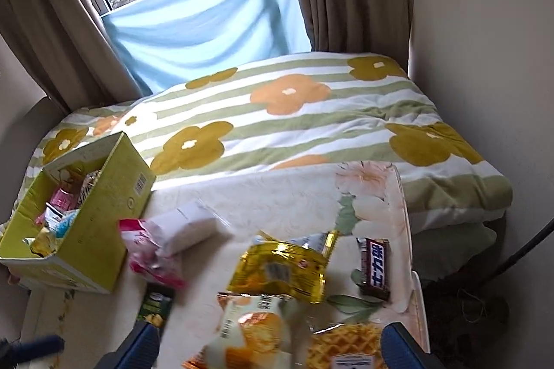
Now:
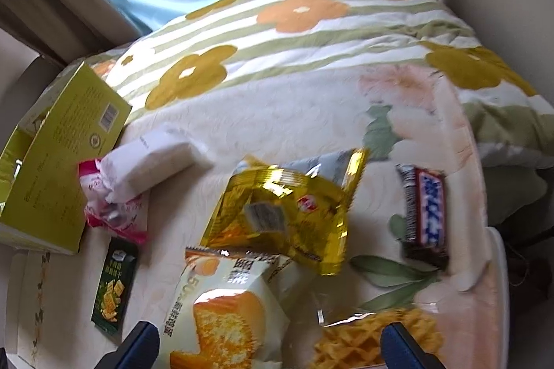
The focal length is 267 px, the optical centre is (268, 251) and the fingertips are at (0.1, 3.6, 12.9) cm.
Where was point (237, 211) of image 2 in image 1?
[257, 267]
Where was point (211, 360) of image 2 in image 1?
[252, 349]
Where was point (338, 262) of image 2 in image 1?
[320, 296]
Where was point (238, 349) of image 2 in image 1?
[268, 342]
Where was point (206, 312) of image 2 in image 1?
[247, 324]
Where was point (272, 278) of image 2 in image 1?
[282, 307]
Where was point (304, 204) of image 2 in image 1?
[301, 264]
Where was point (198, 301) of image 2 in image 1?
[241, 319]
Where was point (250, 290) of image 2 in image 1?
[272, 312]
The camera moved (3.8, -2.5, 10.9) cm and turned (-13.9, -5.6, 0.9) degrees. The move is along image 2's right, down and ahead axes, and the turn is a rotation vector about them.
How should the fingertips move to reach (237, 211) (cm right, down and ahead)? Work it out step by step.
Same point in image 1: (257, 267)
Lens distortion: small
Corrected for the turn = (257, 267) rotated by (13.9, 5.6, -0.9) degrees = (283, 202)
Parallax in x = 283 - 237 = 46 px
Pixels from centre = 283 - 268 = 15 px
Depth = (focal length · move right - pixels from centre · move ahead) / parallax = (267 · 3.8 - 15 · 10.9) / 46 = (1014.6 - 163.5) / 46 = 851.1 / 46 = 18.5 cm
Right of the camera = (x - centre x) · depth / focal length = (237 - 268) · 18.5 / 267 = -2.1 cm
Down from the camera = (y - centre y) · depth / focal length = (211 - 251) · 18.5 / 267 = -2.8 cm
Offset = (right, down, depth) - fingertips = (-2.1, -2.8, 18.5) - (0.1, 3.6, 12.9) = (-2.2, -6.4, 5.6) cm
If I closed now, would that point be between the fingertips? no
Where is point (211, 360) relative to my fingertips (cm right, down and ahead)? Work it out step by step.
Same point in image 1: (252, 349)
Lens distortion: small
Corrected for the turn = (252, 349) rotated by (13.9, 5.6, -0.9) degrees = (279, 280)
Parallax in y = 280 - 360 = -80 px
Pixels from centre = 280 - 251 = 29 px
Depth = (focal length · move down - pixels from centre · move ahead) / parallax = (267 · (-2.5) - 29 · 10.9) / (-80) = (-667.5 - 316.1) / (-80) = -983.6 / (-80) = 12.3 cm
Right of the camera ≈ -2.8 cm
Down from the camera ≈ 5.4 cm
Offset = (right, down, depth) - fingertips = (-2.8, 5.4, 12.3) - (0.1, 3.6, 12.9) = (-2.9, 1.8, -0.6) cm
If I closed now, would that point be between the fingertips? maybe
